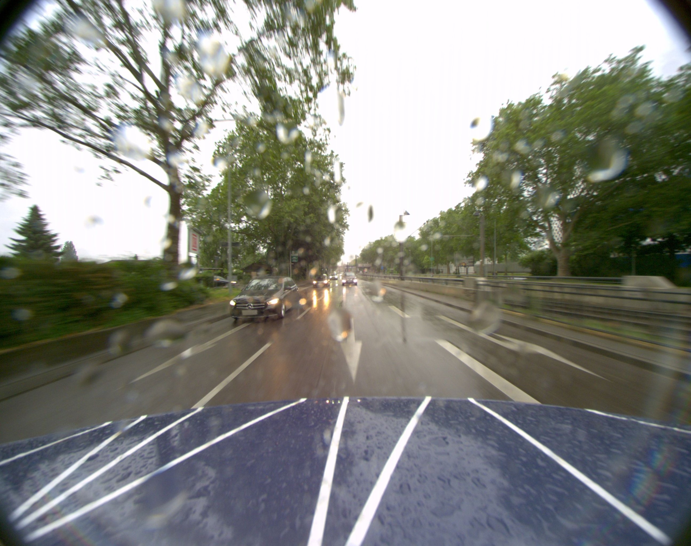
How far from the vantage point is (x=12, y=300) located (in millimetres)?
5321

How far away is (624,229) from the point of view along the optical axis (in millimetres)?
25383

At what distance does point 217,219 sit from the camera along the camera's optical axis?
26.8 metres

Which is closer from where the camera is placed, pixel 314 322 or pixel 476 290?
pixel 314 322

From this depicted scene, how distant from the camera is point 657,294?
10.5 m

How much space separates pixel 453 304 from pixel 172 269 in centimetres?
1291

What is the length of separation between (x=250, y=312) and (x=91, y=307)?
13.7ft

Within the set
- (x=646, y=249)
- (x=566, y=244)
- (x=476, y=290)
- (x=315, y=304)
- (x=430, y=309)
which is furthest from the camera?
(x=646, y=249)

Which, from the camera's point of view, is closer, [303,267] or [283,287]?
[283,287]

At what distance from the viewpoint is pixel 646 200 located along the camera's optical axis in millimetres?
24520

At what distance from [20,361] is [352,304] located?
1051cm

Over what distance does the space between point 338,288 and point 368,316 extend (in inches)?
658

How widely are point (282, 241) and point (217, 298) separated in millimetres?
22703

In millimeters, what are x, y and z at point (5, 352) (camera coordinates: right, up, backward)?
(-7301, -1640, -5191)

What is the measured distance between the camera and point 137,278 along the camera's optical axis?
9.02 meters

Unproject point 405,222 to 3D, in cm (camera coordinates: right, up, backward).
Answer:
(556, 500, -2296)

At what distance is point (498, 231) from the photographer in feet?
133

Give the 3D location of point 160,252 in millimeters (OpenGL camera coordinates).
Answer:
(-8535, 1047, -11118)

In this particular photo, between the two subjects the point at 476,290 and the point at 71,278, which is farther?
the point at 476,290

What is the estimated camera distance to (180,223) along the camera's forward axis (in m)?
11.5

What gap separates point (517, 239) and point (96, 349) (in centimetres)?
5015

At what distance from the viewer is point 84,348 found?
18.5 ft

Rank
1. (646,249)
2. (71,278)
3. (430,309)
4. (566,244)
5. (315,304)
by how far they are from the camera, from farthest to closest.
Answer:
(646,249), (566,244), (315,304), (430,309), (71,278)
